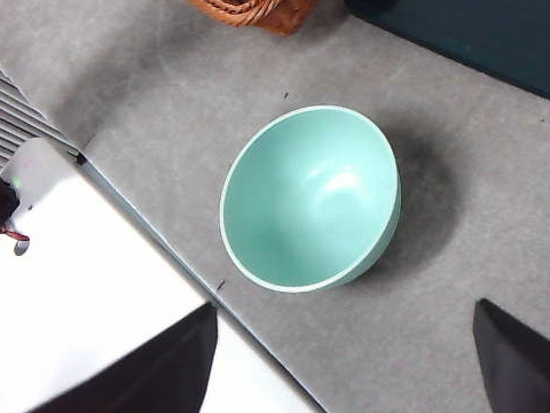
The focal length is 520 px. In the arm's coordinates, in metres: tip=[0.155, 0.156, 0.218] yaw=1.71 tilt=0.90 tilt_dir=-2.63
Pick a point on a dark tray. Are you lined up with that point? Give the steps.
Dark tray: at (541, 12)
Going straight down, the gripper lands at: (492, 389)
Offset right in the picture ~ 0.061 m
Offset up in the picture ~ 0.237 m
Picture right, in the arm's axes = (cos(yaw), sin(yaw)) = (cos(1.71), sin(1.71)) = (-0.139, 0.990)
Picture up, in the arm's axes = (-sin(yaw), cos(yaw)) = (-0.990, -0.139)
Move = offset right * picture right + offset up * picture up = 0.061 * (-0.139, 0.990) + 0.237 * (-0.990, -0.139) = (-0.243, 0.027) m
Goal = tip + move = (0.155, 0.156) + (-0.243, 0.027) = (-0.088, 0.183) m
Distance to move = sqrt((-0.243)**2 + 0.027**2) = 0.244 m
Lined up (within 0.02 m)? 0.244 >= 0.02, so no
